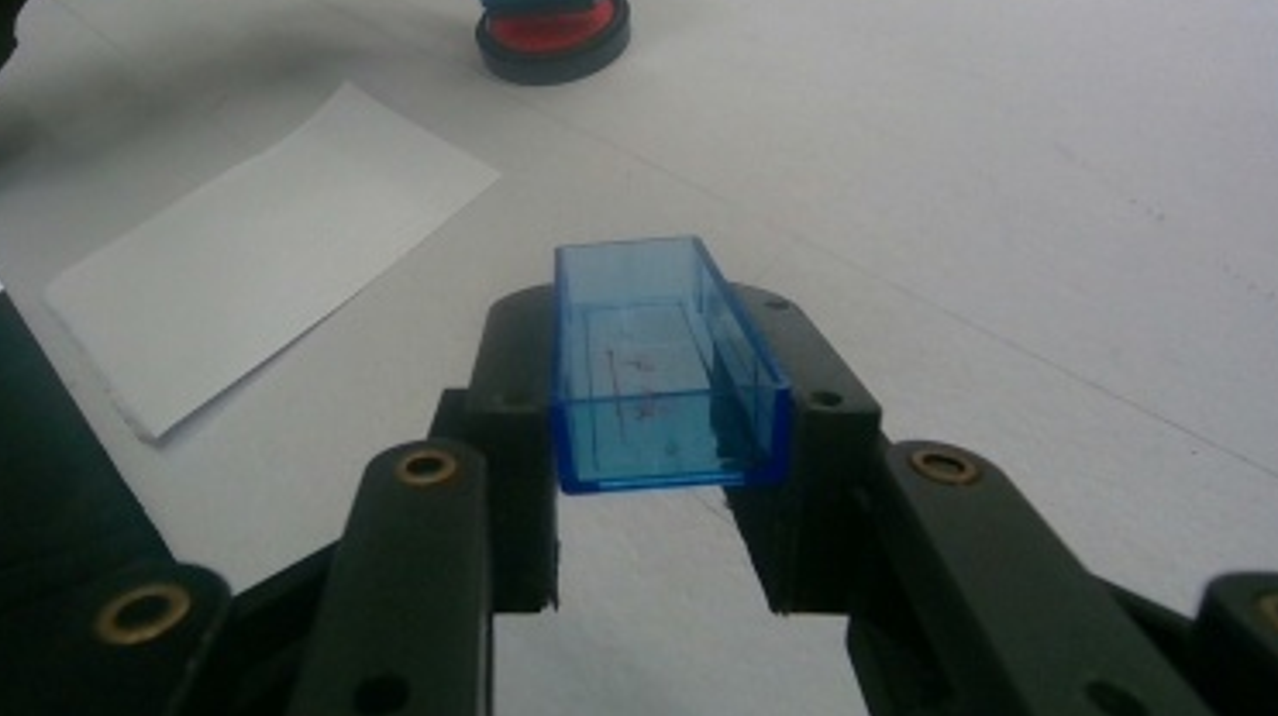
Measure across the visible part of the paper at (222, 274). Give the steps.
Actual size ≈ 14.9 cm
Edges: (97, 366), (423, 129)
Size in the image = √((423 - 97)² + (366 - 129)²) = 403 px
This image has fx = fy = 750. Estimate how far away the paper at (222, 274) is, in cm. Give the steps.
Depth = focal length × actual size / size in the image = 750 × 14.9 / 403 = 27.7 cm
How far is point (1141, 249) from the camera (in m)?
0.22
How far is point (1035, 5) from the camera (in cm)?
30.3
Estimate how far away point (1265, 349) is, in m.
0.20
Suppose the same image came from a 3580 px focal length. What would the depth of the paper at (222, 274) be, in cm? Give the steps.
Depth = focal length × actual size / size in the image = 3580 × 14.9 / 403 = 132.4 cm
